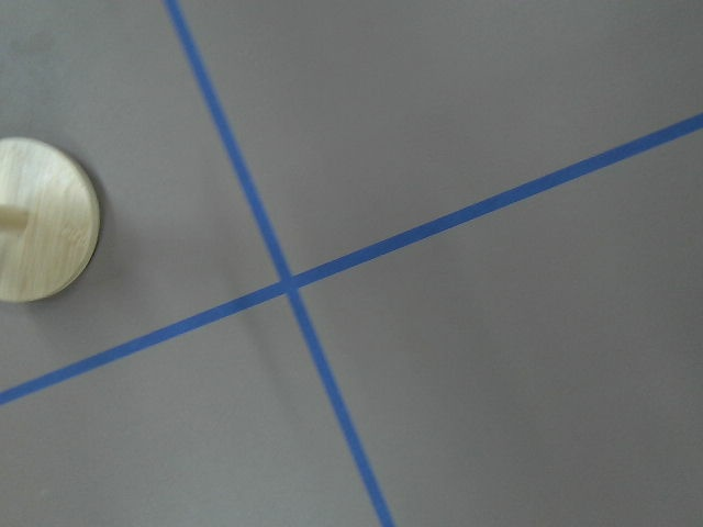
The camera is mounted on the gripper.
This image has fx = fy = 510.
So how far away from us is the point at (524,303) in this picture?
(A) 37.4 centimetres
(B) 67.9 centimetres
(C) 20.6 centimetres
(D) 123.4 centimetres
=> A
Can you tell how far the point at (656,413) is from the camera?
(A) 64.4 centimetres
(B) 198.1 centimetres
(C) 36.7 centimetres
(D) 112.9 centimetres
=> C
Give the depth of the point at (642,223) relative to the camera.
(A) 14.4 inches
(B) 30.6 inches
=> A
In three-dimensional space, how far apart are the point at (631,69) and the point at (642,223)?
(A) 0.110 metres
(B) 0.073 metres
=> A
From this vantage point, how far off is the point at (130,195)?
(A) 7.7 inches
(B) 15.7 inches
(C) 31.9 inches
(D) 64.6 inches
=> B
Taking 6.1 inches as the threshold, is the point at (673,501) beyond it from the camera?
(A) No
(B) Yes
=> B
